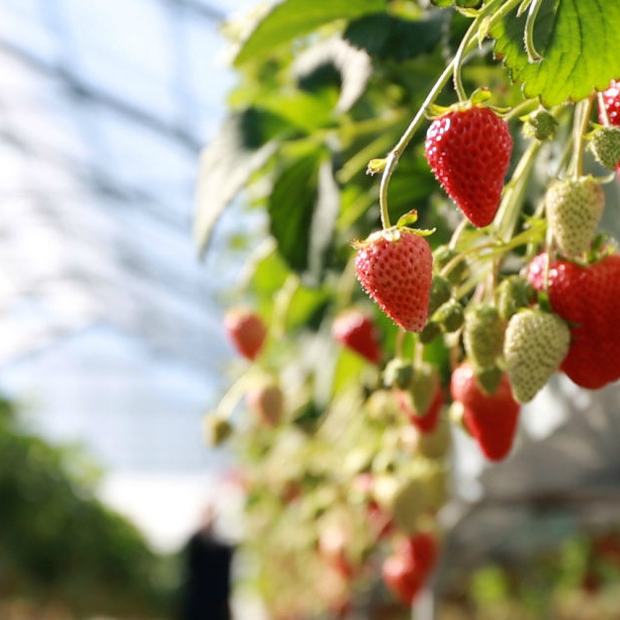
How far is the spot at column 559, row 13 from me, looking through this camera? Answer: 47.1 centimetres
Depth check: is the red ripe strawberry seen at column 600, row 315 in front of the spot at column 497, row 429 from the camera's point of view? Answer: yes
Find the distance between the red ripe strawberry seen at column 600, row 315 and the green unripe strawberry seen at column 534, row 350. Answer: 3.3 centimetres
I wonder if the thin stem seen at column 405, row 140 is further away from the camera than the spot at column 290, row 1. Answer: no
